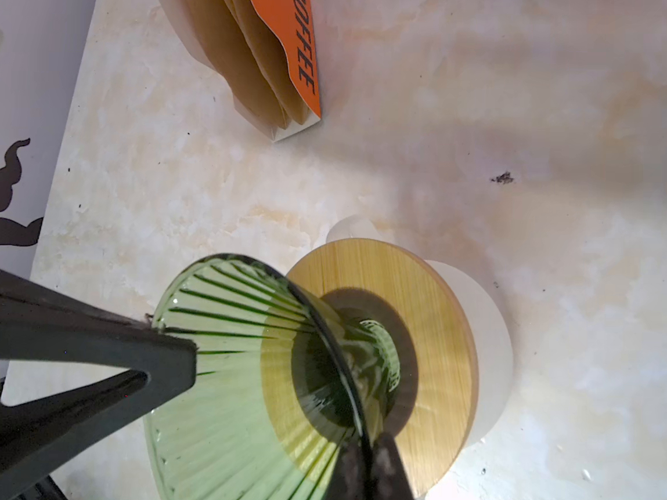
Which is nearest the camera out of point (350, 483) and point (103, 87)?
Looks like point (350, 483).
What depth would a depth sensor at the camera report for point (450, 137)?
It's roughly 24.3 cm from the lens.
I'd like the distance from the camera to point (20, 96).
The camera is 52.8 cm from point (20, 96).
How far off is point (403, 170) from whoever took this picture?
Its depth is about 26.0 cm.
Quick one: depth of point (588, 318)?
It's about 19.7 cm away.
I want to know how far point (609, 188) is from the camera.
Point (609, 188) sits about 19.4 cm away.
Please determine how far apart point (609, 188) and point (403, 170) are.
Estimated: 12.0 cm.
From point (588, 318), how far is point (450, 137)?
~12.7 cm
